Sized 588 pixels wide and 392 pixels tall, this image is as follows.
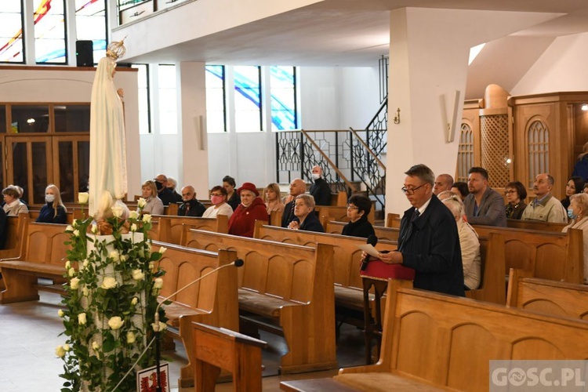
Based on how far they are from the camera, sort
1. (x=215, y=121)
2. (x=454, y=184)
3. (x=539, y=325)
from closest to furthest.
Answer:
(x=539, y=325) → (x=454, y=184) → (x=215, y=121)

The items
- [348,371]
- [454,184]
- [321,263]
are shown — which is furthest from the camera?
[454,184]

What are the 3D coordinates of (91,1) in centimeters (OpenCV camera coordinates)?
(-491, -470, 1984)

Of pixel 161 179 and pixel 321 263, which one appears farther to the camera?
pixel 161 179

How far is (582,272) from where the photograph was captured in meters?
6.47

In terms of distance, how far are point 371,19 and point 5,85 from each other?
8.58 metres

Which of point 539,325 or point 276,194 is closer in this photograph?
point 539,325

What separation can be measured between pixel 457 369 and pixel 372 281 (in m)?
1.73

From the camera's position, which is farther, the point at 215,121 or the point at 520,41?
the point at 215,121

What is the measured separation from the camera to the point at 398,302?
454 cm

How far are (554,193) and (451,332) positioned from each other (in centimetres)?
1040

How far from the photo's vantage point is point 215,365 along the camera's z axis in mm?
4410

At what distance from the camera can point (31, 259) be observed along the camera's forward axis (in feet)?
34.6

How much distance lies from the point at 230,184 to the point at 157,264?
18.2 feet

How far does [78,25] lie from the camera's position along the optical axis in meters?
19.7

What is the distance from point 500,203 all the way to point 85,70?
11.5 m

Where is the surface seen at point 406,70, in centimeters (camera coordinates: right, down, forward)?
(146, -162, 1059)

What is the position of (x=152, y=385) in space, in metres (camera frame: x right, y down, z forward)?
(-0.80, 1.07, 4.62)

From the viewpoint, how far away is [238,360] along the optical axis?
4.14 metres

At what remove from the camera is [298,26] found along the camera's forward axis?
12156 mm

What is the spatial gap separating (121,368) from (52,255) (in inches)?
226

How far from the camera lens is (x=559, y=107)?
13594 millimetres

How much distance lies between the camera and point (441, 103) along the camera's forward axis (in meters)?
10.9
